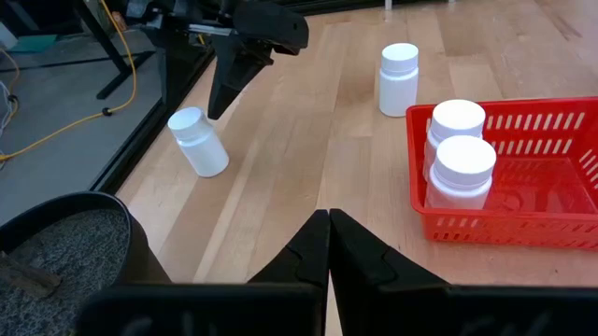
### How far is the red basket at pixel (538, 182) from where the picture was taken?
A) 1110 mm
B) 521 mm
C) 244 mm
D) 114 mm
C

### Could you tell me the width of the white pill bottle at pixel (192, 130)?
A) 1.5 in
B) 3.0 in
A

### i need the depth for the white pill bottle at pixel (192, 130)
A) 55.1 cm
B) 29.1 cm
B

